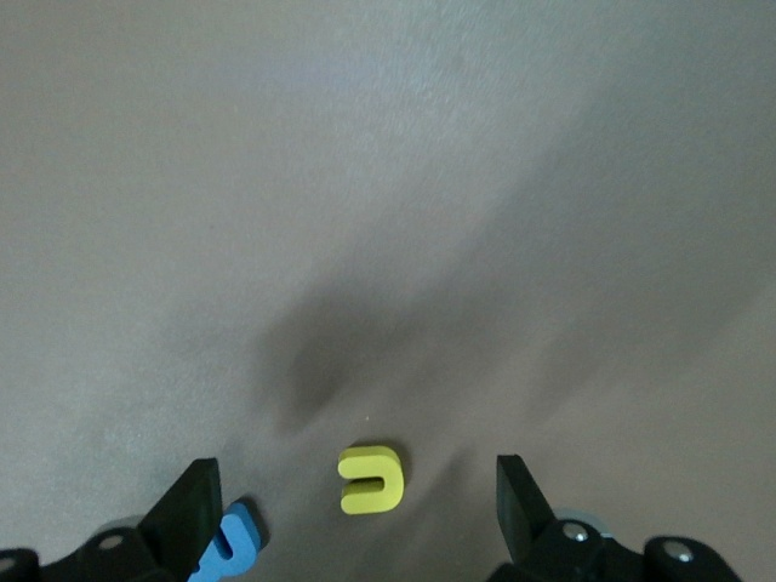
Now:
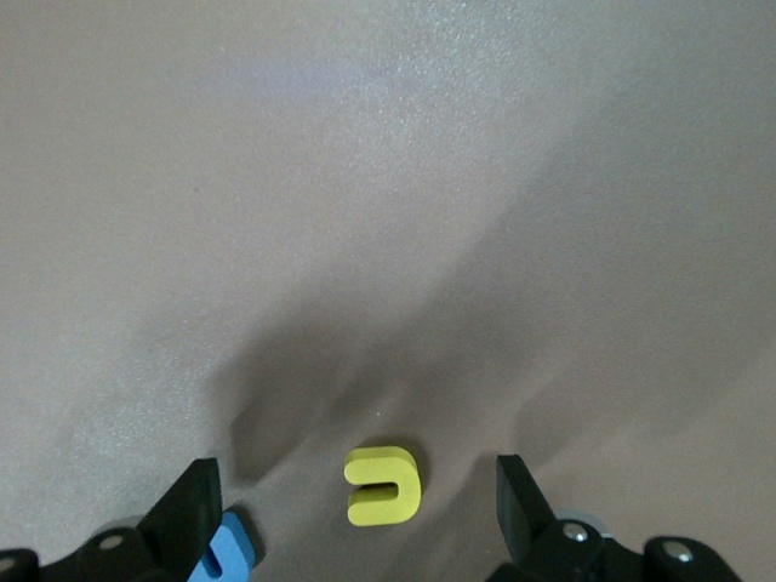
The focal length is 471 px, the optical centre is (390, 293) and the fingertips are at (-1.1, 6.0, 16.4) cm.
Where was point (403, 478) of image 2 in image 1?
[389, 473]
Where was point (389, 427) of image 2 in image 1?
[377, 429]
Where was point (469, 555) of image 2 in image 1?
[447, 540]
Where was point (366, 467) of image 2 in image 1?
[357, 464]
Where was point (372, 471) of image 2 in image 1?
[362, 467]
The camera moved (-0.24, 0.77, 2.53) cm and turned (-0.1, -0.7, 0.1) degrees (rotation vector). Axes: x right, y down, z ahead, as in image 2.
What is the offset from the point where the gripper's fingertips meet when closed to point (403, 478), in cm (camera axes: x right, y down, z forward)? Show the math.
In image 1: (389, 473)
Lens distortion: small
With the camera's turn undone = (389, 473) rotated by (0.1, 0.7, -0.1) degrees = (395, 472)
Parallax in x = 395 − 403 = -8 px, too small to triangulate
Depth ≈ 15.1 cm
Right of the camera = (x − centre x) × depth / focal length = (403 − 390) × 15.1 / 471 = 0.4 cm
Down from the camera = (y − centre y) × depth / focal length = (478 − 293) × 15.1 / 471 = 5.9 cm
Offset = (right, down, depth) − fingertips = (0.4, 5.9, 15.1) − (-1.1, 6.0, 16.4) = (1.5, -0.1, -1.3) cm
Would closing now pinch that exact spot? yes
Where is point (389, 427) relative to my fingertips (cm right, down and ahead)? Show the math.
In image 1: (377, 429)
Lens distortion: small
With the camera's turn undone = (377, 429) rotated by (0.1, 0.7, -0.1) degrees = (383, 428)
Parallax in x = 383 − 389 = -6 px, too small to triangulate
Depth ≈ 15.5 cm
Right of the camera = (x − centre x) × depth / focal length = (389 − 390) × 15.5 / 471 = 0.0 cm
Down from the camera = (y − centre y) × depth / focal length = (427 − 293) × 15.5 / 471 = 4.4 cm
Offset = (right, down, depth) − fingertips = (0.0, 4.4, 15.5) − (-1.1, 6.0, 16.4) = (1.1, -1.6, -0.9) cm
Would closing now pinch that exact spot? maybe
